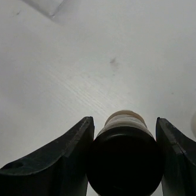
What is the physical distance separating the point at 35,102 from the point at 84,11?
0.176m

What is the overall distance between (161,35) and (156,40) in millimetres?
13

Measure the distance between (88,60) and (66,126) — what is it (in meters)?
0.113

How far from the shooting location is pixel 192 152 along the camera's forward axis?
84mm

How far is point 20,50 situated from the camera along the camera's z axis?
0.404 m

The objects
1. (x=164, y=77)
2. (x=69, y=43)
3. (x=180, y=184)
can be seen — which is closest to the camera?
(x=180, y=184)

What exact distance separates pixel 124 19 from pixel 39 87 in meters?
0.181

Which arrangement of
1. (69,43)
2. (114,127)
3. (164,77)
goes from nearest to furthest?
1. (114,127)
2. (164,77)
3. (69,43)

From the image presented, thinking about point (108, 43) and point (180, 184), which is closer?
point (180, 184)

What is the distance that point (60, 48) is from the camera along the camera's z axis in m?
0.397

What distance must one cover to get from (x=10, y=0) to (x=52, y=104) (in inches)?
8.08

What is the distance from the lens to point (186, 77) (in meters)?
0.365

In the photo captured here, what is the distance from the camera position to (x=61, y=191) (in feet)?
0.263

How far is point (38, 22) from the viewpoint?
0.410 m

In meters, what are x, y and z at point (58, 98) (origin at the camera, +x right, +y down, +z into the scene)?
(-0.062, 0.000, 0.383)

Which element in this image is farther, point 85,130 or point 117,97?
point 117,97

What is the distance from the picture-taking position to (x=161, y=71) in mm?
371

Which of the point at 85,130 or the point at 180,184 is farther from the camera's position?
the point at 85,130

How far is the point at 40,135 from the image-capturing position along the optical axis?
0.375 meters

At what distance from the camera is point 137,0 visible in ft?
1.304

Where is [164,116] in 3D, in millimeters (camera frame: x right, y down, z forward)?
(105, 29, 358)

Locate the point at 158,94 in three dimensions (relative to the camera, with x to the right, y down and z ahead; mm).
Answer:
(96, -5, 366)
